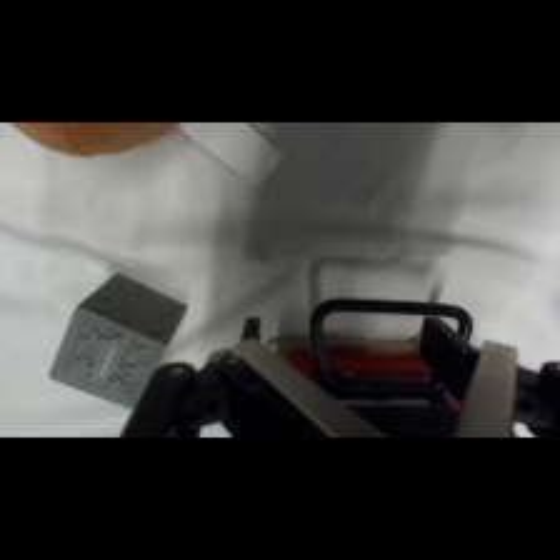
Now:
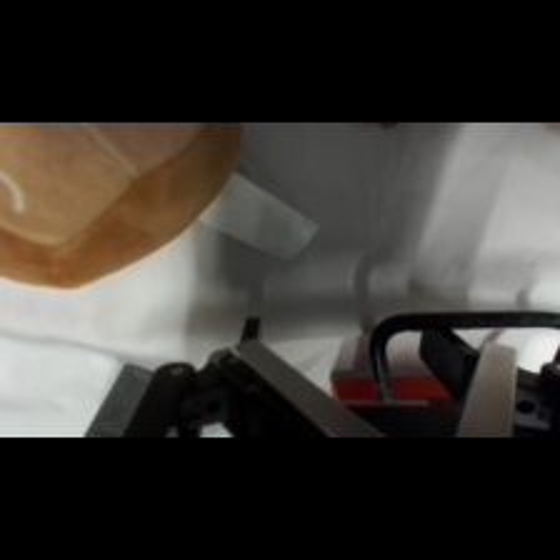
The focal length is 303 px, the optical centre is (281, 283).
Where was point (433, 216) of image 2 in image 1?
[376, 153]
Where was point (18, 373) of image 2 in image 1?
[24, 270]
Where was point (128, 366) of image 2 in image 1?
[118, 271]
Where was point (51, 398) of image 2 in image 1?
[49, 298]
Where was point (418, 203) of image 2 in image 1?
[364, 141]
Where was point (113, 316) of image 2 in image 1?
[109, 222]
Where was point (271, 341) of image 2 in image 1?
[240, 258]
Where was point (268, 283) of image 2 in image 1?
[240, 203]
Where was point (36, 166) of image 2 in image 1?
out of view
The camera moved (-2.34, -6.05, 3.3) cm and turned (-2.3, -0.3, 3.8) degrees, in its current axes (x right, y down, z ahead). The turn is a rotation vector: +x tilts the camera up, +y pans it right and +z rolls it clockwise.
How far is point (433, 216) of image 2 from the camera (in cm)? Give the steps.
In image 1: (376, 153)
Lens distortion: small
Corrected for the turn = (376, 153) rotated by (2.3, 0.3, -3.8) degrees = (370, 132)
Parallax in y = 132 - 216 = -84 px
Pixels from centre = 132 - 283 = -151 px
Depth = (focal length × move down - pixels from centre × move ahead) / parallax = (303 × (-6.05) - (-151) × 3.3) / (-84) = (-1833.15 - (-498.3)) / (-84) = -1334.85 / (-84) = 15.9 cm
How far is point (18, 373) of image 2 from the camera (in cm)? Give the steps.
In image 1: (24, 270)
Lens distortion: small
Corrected for the turn = (24, 270) rotated by (2.3, 0.3, -3.8) degrees = (26, 275)
Parallax in y = 275 - 373 = -98 px
Pixels from centre = 275 - 283 = -8 px
Depth = (focal length × move down - pixels from centre × move ahead) / parallax = (303 × (-6.05) - (-8) × 3.3) / (-98) = (-1833.15 - (-26.4)) / (-98) = -1806.75 / (-98) = 18.4 cm
